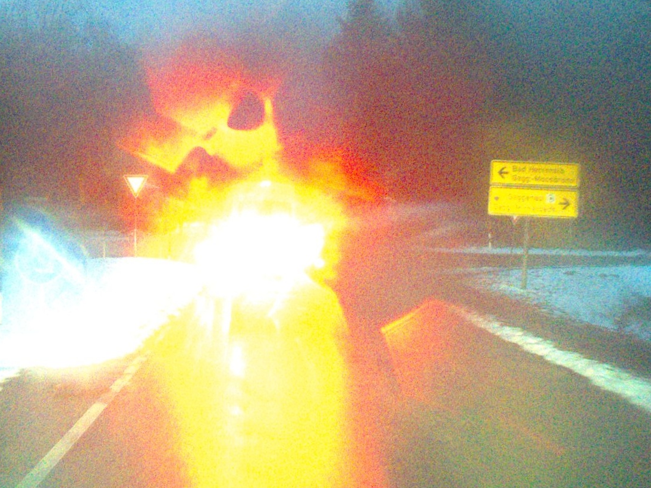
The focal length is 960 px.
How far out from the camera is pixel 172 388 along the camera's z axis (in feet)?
30.5

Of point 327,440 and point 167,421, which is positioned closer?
point 327,440

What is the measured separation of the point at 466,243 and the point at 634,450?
58.3 feet

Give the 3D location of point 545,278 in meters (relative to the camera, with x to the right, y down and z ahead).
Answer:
(6.72, 1.01, 29.64)

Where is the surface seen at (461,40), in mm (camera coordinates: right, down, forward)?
(3452, -4941, 24566)

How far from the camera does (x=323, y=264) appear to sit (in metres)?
15.9

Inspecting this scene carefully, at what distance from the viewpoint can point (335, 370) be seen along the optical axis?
35.4 ft

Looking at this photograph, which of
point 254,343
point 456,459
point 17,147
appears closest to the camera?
point 456,459

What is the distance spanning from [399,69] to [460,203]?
4615cm

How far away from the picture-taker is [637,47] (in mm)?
21686

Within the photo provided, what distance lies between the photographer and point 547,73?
24.5m

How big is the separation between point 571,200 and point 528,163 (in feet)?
4.50

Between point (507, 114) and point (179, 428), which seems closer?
point (179, 428)

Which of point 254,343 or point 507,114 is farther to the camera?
point 507,114

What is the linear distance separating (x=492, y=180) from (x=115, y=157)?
1389cm

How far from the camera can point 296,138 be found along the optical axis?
71873mm

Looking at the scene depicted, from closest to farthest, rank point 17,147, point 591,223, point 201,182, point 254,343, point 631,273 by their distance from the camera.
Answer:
point 17,147, point 254,343, point 591,223, point 201,182, point 631,273

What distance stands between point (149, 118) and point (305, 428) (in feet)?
85.7

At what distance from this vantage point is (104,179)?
32.6m

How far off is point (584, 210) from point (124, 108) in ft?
52.2

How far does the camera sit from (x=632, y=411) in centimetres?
895

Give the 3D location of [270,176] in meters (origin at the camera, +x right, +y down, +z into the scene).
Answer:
(-1.63, -1.90, 28.09)

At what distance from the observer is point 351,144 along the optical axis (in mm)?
68344
